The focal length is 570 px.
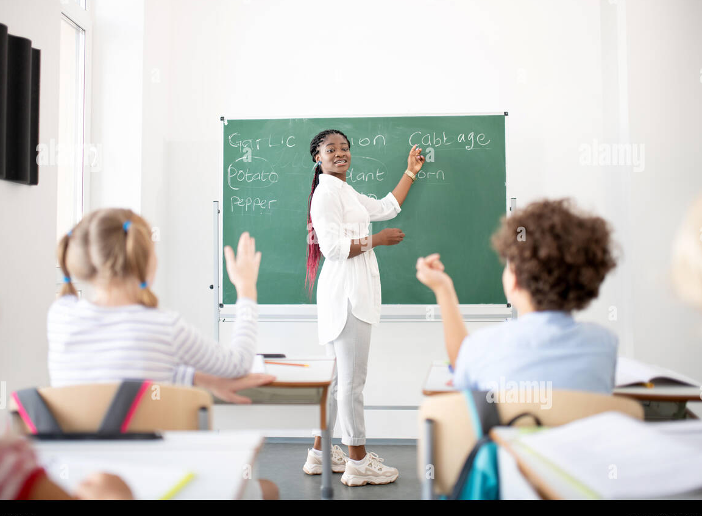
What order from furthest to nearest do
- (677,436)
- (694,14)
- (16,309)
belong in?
(694,14)
(16,309)
(677,436)

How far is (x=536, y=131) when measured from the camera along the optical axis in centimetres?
369

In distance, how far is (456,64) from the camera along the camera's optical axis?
148 inches

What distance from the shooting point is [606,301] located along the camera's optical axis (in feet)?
11.8

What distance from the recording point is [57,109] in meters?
2.82

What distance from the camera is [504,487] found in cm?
109

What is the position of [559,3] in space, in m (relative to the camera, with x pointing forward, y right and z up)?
(3.71, 1.34, 1.65)

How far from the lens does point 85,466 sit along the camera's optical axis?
3.27ft

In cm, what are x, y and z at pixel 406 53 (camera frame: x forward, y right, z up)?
(378, 37, 136)

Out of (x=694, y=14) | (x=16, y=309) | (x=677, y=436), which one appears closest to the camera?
(x=677, y=436)

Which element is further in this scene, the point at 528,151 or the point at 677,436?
the point at 528,151

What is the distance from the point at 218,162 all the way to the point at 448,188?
4.94ft

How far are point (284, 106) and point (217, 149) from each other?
548 millimetres

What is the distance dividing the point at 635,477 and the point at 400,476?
2251 mm

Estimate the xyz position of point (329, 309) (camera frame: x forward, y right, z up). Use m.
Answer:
(2.80, -0.10, -0.25)

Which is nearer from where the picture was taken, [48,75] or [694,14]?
[48,75]

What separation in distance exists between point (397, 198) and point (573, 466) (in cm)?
262

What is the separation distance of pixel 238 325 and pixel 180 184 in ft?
8.14

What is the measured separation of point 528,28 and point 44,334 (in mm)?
3370

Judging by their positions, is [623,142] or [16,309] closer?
[16,309]

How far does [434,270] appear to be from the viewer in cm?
172

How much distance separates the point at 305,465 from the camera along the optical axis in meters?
3.05

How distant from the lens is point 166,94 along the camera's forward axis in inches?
152
